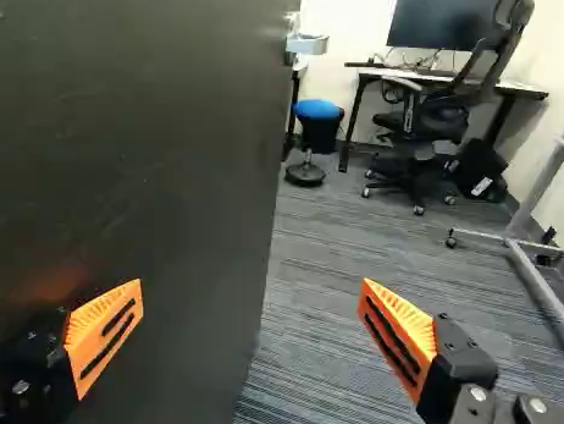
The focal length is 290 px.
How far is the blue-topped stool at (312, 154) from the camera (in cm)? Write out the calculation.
True size ≈ 61.3 cm
Endpoints: (309, 185), (319, 99)
Size in the image = √((319 − 309)² + (185 − 99)²) = 87 px
Distance = focal length × true size ÷ size in the image = 290 × 61.3 ÷ 87 = 204.3 cm
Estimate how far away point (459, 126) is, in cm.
180.4
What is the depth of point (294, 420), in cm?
89.6
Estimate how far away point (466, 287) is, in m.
1.404
